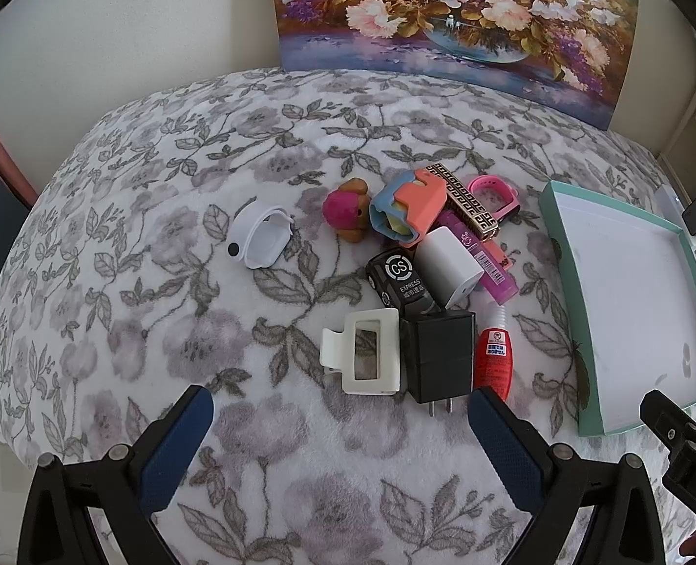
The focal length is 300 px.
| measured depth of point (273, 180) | 0.29 m. |
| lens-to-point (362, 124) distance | 0.33 m. |
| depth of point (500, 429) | 0.08 m. |
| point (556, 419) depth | 0.17 m. |
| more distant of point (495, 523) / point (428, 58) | Point (428, 58). |
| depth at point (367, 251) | 0.24 m. |
